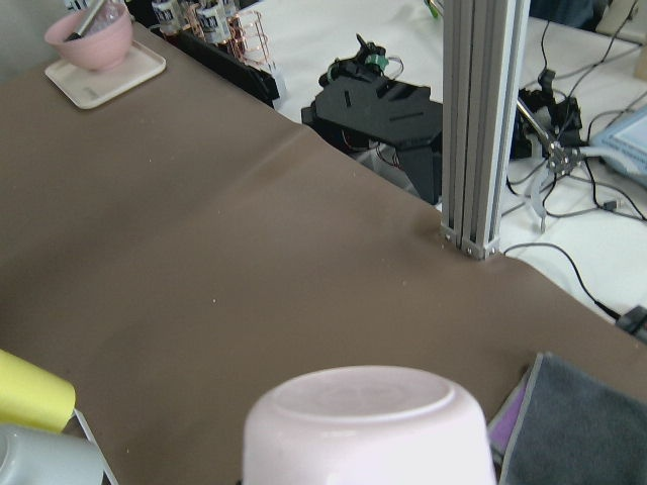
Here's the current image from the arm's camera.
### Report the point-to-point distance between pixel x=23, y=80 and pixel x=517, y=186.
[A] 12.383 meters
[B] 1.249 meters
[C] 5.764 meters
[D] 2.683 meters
B

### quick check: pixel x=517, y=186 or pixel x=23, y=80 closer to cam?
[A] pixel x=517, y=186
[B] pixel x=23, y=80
A

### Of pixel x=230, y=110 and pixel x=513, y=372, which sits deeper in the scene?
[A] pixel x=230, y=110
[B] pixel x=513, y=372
A

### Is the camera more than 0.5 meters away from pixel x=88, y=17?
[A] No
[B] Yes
B

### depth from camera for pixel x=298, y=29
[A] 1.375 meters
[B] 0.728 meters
A

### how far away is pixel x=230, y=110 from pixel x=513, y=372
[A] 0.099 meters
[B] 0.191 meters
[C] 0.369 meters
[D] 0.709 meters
D

